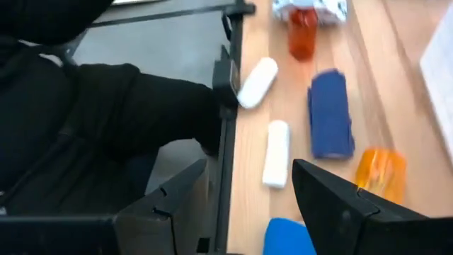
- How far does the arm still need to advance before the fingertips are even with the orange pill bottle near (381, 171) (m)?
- The remaining forward travel before the fingers are even with the orange pill bottle near (381, 171) is 0.100 meters.
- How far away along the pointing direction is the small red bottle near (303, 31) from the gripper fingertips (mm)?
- In the gripper's forward direction, the gap from the tips to the small red bottle near (303, 31) measures 258 millimeters.
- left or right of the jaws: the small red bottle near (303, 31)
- To center on the small red bottle near (303, 31), the arm must translate right.
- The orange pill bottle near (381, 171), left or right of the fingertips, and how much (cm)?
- The left/right displacement of the orange pill bottle near (381, 171) relative to the tool tip is 14.1 centimeters to the right.
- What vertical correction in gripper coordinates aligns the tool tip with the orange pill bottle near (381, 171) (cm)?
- For the arm to point straight at the orange pill bottle near (381, 171), its up/down shift in the tool frame is 6.2 centimeters down.
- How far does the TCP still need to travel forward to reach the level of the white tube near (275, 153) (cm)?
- Along the tool axis, the white tube near (275, 153) sits beyond the tool tip by 15.0 centimeters.
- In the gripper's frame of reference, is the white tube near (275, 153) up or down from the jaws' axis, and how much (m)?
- The up/down offset of the white tube near (275, 153) from the tool axis, in the gripper's frame, is 0.068 meters down.
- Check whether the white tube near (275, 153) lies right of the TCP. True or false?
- True
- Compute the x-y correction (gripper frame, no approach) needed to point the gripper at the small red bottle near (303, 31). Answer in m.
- To line the gripper up with the small red bottle near (303, 31) in its own frame, it should move 0.097 meters to the right and 0.071 meters up.
